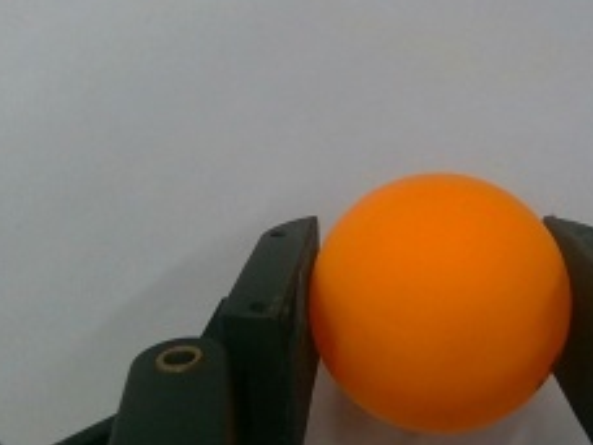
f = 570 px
Give the pixel coordinates of an orange ball. If something is missing from the image, reply 'None'.
=> (440, 300)
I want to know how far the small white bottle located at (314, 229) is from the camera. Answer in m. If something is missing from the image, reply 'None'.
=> None
